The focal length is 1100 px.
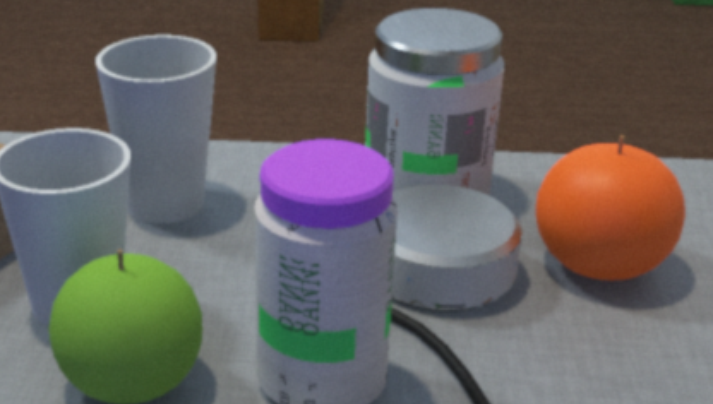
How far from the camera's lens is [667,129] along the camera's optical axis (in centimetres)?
239.4

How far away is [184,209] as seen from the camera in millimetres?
662

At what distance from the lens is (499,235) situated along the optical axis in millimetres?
598

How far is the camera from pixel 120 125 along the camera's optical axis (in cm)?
62.8

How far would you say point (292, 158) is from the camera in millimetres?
486

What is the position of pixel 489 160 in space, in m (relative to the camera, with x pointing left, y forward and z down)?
(-0.079, 0.673, -0.025)

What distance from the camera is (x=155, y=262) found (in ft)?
1.670

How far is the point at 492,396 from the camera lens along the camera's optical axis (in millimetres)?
536

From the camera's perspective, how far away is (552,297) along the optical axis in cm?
61.2

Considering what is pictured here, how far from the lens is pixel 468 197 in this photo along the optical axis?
2.074 ft
